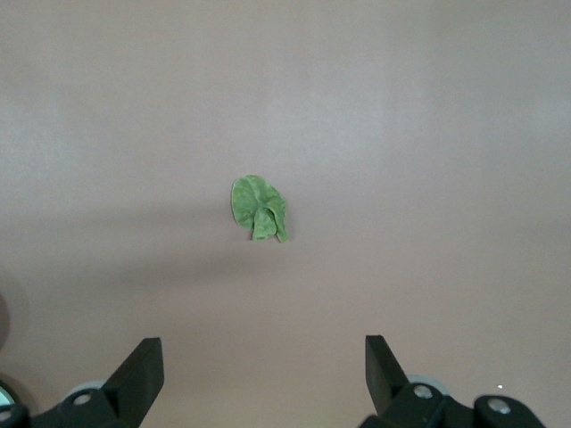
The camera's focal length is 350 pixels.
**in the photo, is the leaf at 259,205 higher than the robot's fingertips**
Yes.

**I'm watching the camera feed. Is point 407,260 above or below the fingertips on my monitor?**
Point 407,260 appears above the fingertips in the image.

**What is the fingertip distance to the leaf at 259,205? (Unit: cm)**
The gap is 43.6 centimetres.

